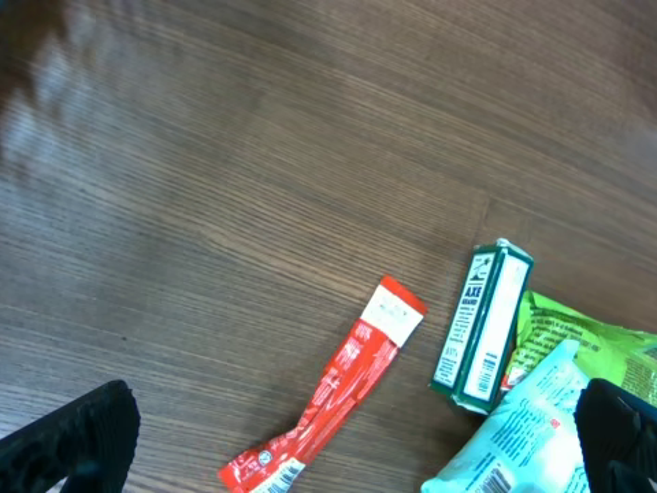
(1) distance from camera to the spot at pixel x=548, y=74 in cm?
Solution: Approximately 31.8 cm.
(2) How far is the spot at pixel x=427, y=174 from me, looking through this camera in cm?
Solution: Looks like 28.9 cm.
(3) Range to the spot at pixel x=362, y=245 in cm?
Solution: Estimated at 27.5 cm.
(4) how far between the spot at pixel x=429, y=415 and the spot at pixel x=362, y=245
Report lengths in cm.
Solution: That's roughly 11.3 cm.
(5) camera to the spot at pixel x=344, y=182 distance pls
Report lengths in cm.
Solution: Roughly 27.7 cm from the viewpoint.
(6) Estimate depth: the spot at pixel x=429, y=415. Report lengths in cm.
Solution: 27.1 cm.
